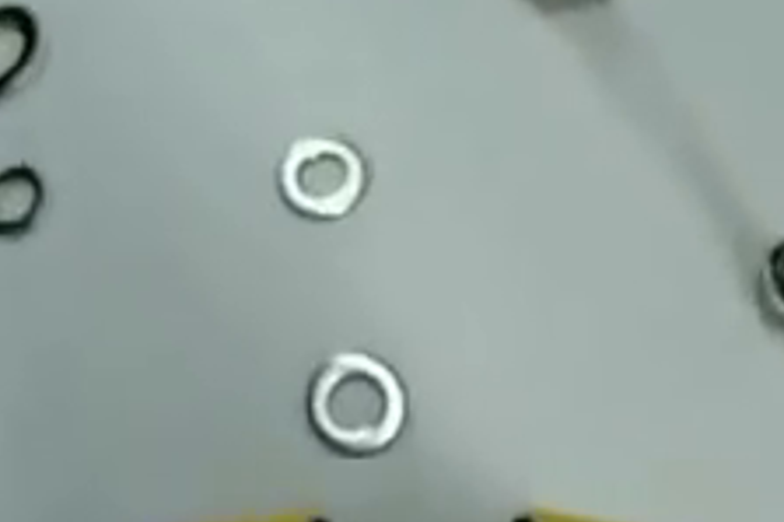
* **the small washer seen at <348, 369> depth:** 5.5 inches
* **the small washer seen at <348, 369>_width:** 0.7 inches
